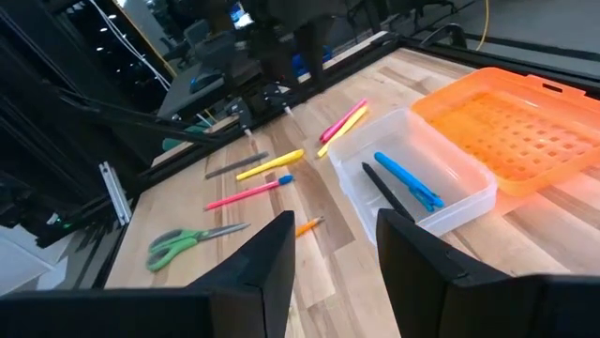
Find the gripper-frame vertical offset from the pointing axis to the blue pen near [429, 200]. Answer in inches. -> Go 3.6 in down.
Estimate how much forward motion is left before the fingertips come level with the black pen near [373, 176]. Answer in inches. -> Estimated 10.9 in.
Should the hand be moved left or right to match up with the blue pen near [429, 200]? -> The answer is right.
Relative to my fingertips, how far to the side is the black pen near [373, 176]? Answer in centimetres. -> 7.9 cm right or so.
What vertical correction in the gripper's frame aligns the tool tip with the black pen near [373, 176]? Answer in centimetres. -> You'd move 9.4 cm down.
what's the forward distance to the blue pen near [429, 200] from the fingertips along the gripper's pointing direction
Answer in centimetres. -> 19.8 cm or so.
